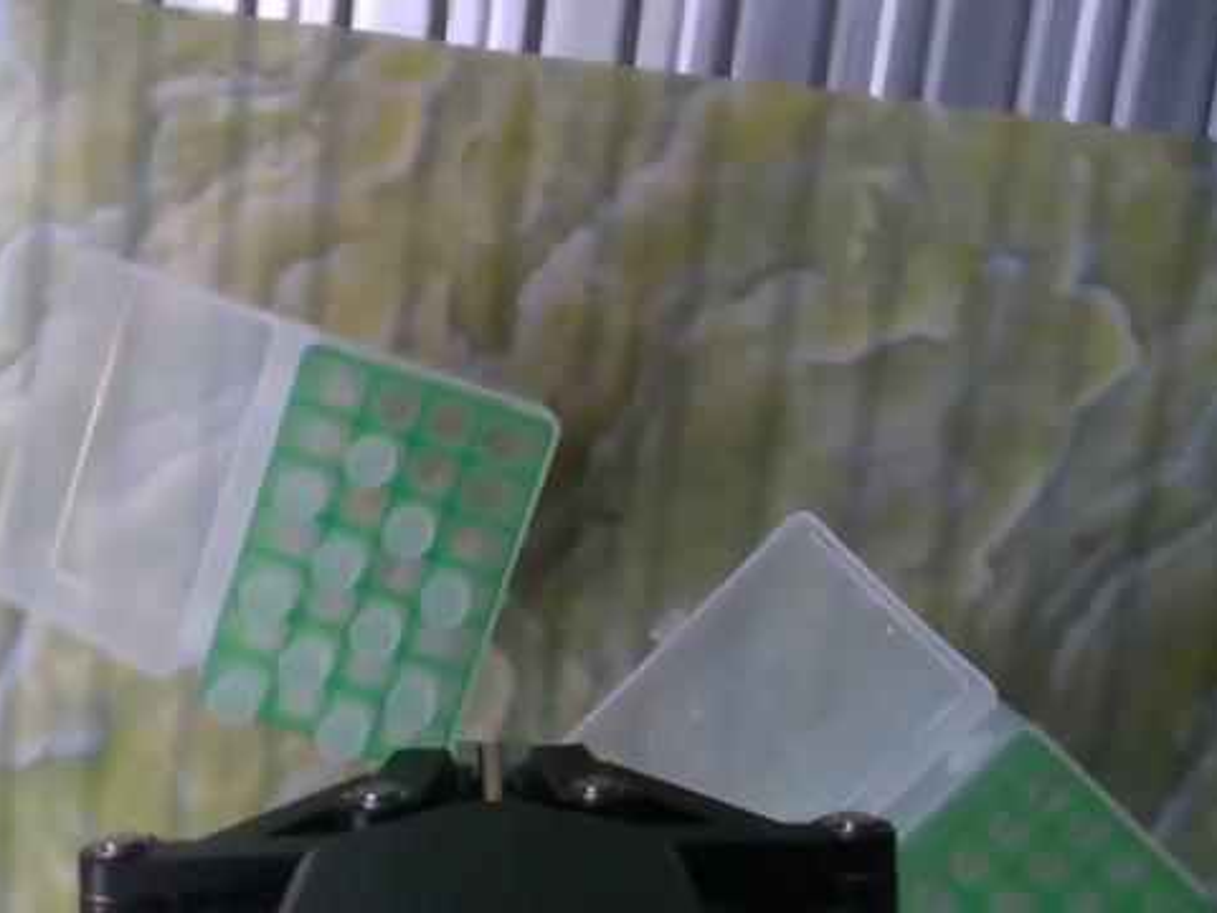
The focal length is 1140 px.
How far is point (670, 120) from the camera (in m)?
0.473
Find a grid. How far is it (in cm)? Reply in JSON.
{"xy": [409, 457], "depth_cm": 35.6}
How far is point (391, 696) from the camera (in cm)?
36.3
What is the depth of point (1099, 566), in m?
0.486
